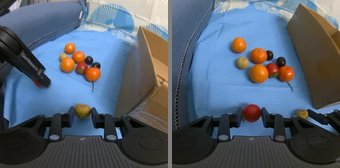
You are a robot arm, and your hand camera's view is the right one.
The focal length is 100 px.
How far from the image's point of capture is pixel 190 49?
0.18 meters

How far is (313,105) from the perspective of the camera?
23.4 cm

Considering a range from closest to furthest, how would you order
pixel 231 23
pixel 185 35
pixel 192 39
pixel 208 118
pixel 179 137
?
pixel 179 137
pixel 208 118
pixel 185 35
pixel 192 39
pixel 231 23

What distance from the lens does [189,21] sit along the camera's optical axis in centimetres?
14.3

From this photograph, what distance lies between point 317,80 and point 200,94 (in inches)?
10.98

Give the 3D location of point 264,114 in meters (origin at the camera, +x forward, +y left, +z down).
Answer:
(0.120, -0.011, 0.038)

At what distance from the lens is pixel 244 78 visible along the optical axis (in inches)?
8.33

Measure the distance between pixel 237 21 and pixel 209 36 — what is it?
0.391ft

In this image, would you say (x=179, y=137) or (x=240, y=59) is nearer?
(x=179, y=137)

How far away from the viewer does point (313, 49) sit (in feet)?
0.76

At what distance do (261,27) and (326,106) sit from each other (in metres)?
0.33

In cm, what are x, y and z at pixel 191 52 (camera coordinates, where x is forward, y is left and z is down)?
(18.7, 15.6, -7.9)

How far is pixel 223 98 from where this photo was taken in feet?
0.59

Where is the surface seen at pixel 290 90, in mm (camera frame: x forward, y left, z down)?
(234, -87, 16)

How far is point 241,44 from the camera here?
215 millimetres

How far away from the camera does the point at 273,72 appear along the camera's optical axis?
0.22 m

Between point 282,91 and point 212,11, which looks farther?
point 212,11

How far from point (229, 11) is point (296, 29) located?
0.905 ft

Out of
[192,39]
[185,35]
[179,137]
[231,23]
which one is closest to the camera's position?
[179,137]

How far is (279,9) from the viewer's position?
41.4 cm

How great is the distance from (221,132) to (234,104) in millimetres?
119

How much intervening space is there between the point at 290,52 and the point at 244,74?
18.0 centimetres

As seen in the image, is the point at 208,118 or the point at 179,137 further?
the point at 208,118
